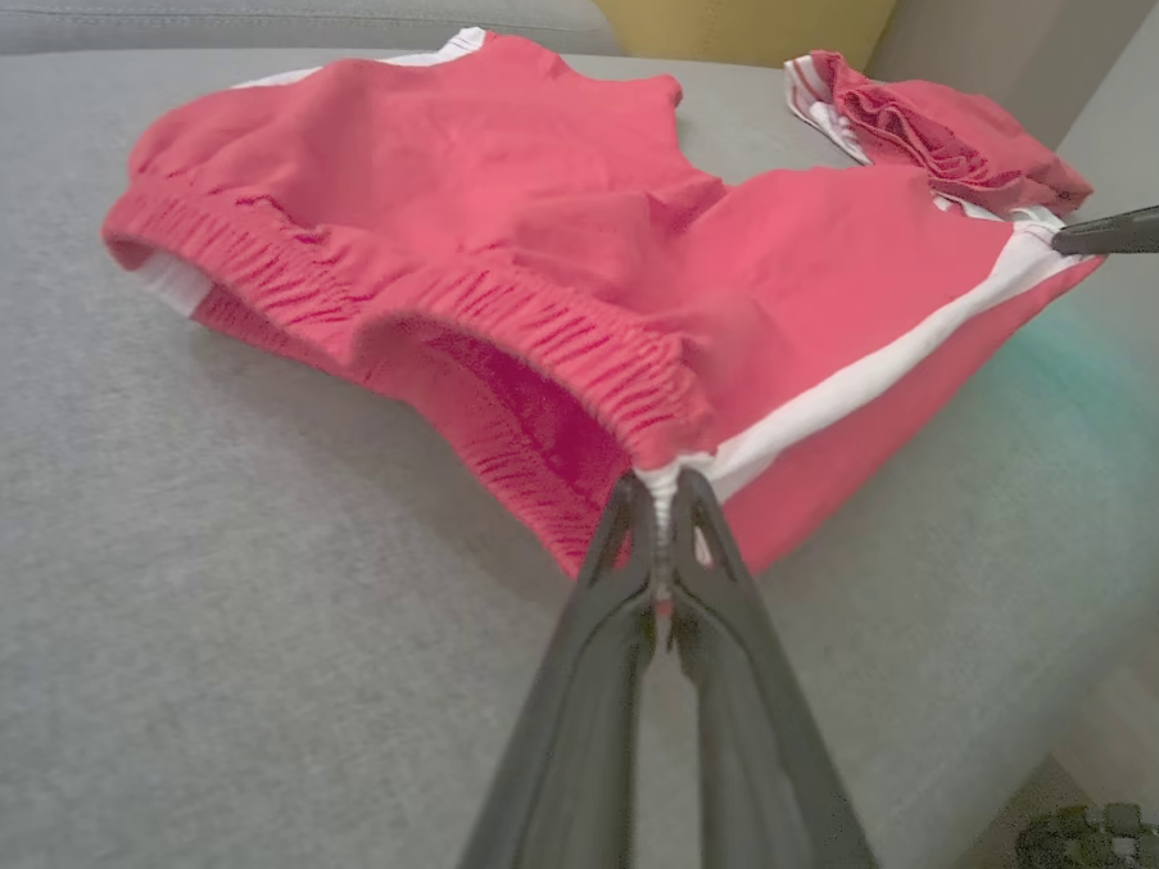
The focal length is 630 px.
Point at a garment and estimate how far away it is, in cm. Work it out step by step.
Position in the image: (453, 200)
Edges: (138, 275), (1013, 334)
Apparent span = √((1013 - 138)² + (334 - 275)²) = 877 px
Physical span ≈ 30.5 cm
Distance from the camera = focal length · physical span / apparent span = 630 · 30.5 / 877 = 21.9 cm
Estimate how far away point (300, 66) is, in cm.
31.9
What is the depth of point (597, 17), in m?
0.659
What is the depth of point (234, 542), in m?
0.151
